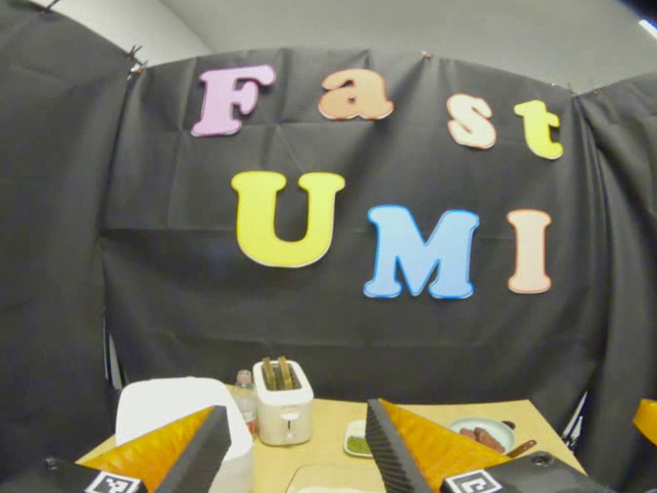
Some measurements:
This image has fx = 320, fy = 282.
(1) From the camera, how far is the spot at pixel (199, 210) in cm?
Solution: 100.1 cm
(2) Estimate the distance between the camera and the spot at pixel (235, 230). (in cm)
Solution: 99.3 cm
(3) How far away from the viewer does the spot at pixel (236, 163) sit in cm?
Solution: 100.7 cm
(4) the depth at the spot at pixel (360, 403) in cm?
Solution: 100.4 cm
(5) Please determine how far apart the spot at pixel (236, 163) and the spot at pixel (199, 210) are. (in cm)
Solution: 22.2 cm
